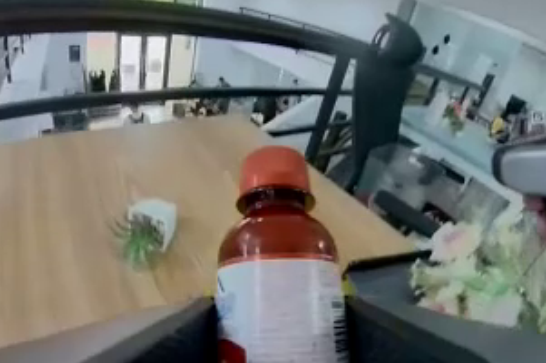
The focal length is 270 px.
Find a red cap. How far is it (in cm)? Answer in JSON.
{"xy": [276, 176], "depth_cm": 10.3}
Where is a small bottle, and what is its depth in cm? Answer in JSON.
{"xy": [280, 320], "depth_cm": 7.4}
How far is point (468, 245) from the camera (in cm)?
23.4
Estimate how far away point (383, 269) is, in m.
0.304
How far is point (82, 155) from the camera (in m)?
0.441
